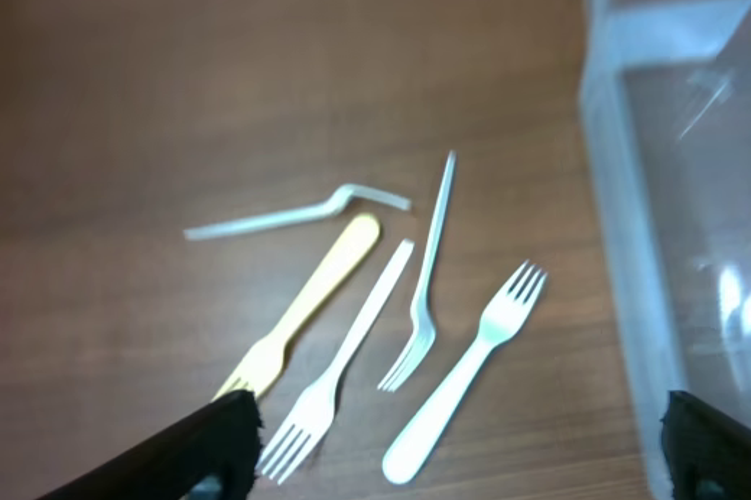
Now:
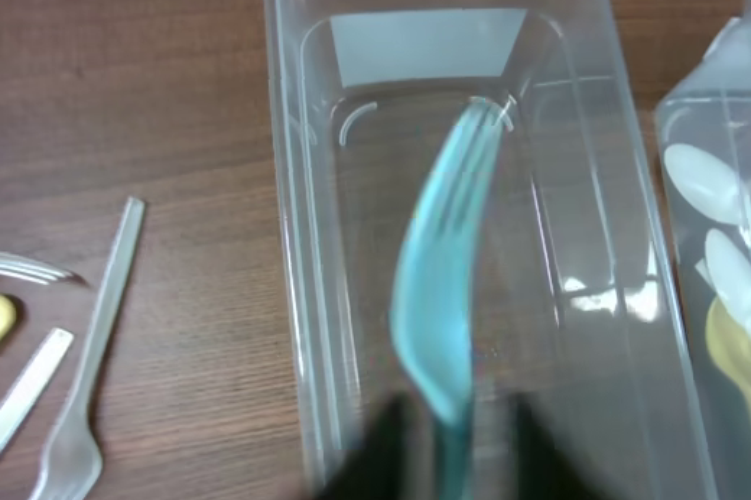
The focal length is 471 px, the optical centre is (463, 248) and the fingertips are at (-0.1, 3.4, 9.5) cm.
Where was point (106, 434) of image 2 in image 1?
[438, 315]
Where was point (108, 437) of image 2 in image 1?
[439, 317]
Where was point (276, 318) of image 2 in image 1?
[563, 241]
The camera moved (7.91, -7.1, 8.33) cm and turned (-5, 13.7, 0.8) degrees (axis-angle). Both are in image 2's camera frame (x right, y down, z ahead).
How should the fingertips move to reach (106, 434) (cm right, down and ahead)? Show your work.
In image 1: (438, 315)
Lens distortion: small
With the camera's turn undone = (438, 315) rotated by (5, -13.7, -0.8) degrees = (323, 276)
Shift in x = 323 - 106 = 217 px
Pixels from centre = 323 - 463 = -140 px
Depth = (focal length * move right - pixels from centre * move ahead) / shift = (471 * 7.91 - (-140) * 8.33) / 217 = (3725.61 - (-1166.2)) / 217 = 4891.81 / 217 = 22.5 cm
Right of the camera: about -17.3 cm
Down from the camera: about 9.0 cm
From the fingertips = (right, down, depth) - fingertips = (-17.3, 9.0, 22.5) - (-0.1, 3.4, 9.5) = (-17.2, 5.6, 13.0) cm
Between the fingers? no
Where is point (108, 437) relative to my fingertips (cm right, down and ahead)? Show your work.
In image 1: (439, 317)
Lens distortion: small
With the camera's turn undone = (439, 317) rotated by (5, -13.7, -0.8) degrees = (324, 278)
Shift in x = 324 - 108 = 216 px
Pixels from centre = 324 - 463 = -139 px
Depth = (focal length * move right - pixels from centre * move ahead) / shift = (471 * 7.91 - (-139) * 8.33) / 216 = (3725.61 - (-1157.87)) / 216 = 4883.48 / 216 = 22.6 cm
Right of the camera: about -17.3 cm
Down from the camera: about 9.2 cm
From the fingertips = (right, down, depth) - fingertips = (-17.3, 9.2, 22.6) - (-0.1, 3.4, 9.5) = (-17.2, 5.8, 13.1) cm
Between the fingers? no
